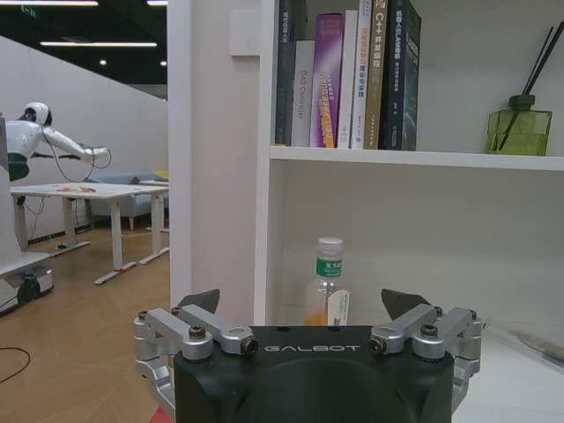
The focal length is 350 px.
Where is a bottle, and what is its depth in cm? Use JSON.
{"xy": [326, 284], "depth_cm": 54.5}
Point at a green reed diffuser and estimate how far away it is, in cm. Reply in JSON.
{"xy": [517, 129], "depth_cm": 64.2}
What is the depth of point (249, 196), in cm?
76.5
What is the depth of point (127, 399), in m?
1.537
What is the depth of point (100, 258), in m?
3.558
